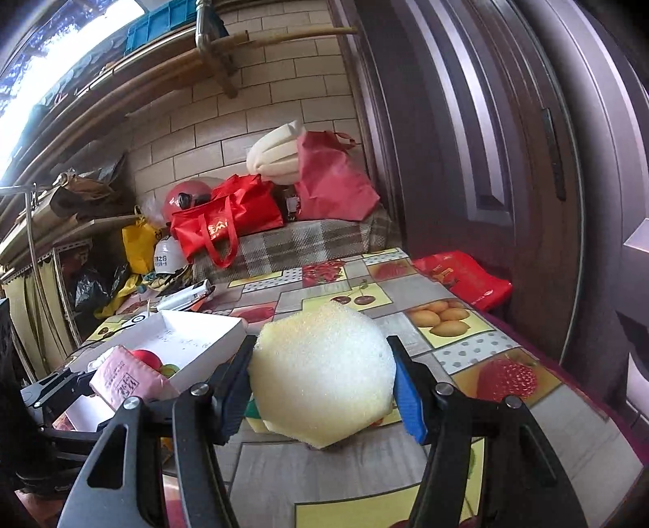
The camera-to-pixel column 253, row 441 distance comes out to 0.189 meters.
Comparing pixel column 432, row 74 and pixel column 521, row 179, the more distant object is pixel column 432, row 74.
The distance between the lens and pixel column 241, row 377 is 0.084 meters.
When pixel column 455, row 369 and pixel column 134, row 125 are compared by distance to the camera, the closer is pixel column 455, row 369.
